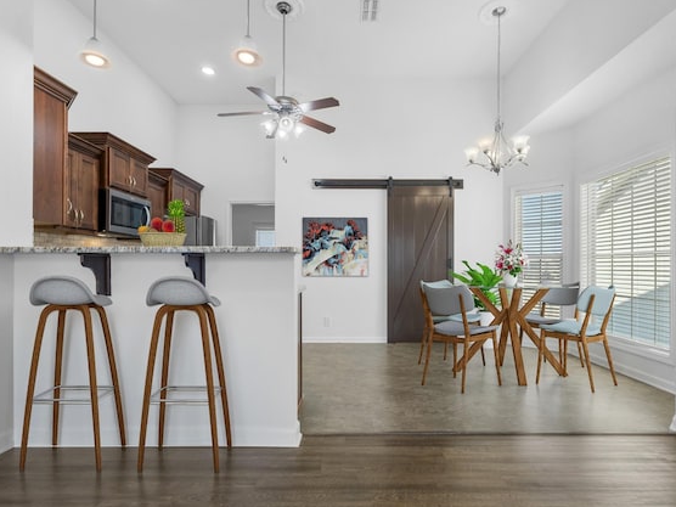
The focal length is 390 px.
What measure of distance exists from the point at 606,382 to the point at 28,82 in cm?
482

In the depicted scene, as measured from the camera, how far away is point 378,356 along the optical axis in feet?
14.3

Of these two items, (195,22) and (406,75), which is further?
(406,75)

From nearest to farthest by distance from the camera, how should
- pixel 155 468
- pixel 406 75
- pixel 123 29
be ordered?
pixel 155 468, pixel 123 29, pixel 406 75

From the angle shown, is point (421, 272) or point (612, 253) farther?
point (421, 272)

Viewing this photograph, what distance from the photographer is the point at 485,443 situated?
2.20 meters

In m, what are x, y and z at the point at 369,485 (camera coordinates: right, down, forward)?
(0.15, 1.10, 1.81)

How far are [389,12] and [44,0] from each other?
3.14 meters

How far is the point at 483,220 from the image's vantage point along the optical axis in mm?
5080

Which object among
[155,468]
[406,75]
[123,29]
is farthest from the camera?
[406,75]

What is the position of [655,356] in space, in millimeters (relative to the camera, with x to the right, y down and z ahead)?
(2740, 890, 3199)

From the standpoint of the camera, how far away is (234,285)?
7.33 ft

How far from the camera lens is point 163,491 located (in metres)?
1.80

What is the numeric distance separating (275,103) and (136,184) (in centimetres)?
188

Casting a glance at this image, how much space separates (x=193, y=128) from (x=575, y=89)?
16.7 ft

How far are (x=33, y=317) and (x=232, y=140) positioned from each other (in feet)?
13.9

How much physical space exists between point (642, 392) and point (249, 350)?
314 cm

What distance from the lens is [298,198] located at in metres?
5.21

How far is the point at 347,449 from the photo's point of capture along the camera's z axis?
2.17 metres

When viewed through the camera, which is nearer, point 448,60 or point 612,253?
point 612,253

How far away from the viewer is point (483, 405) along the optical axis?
2.77 meters

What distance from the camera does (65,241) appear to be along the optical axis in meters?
3.74

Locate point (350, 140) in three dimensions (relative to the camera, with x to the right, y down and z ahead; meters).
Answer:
(0.18, -1.53, 5.22)
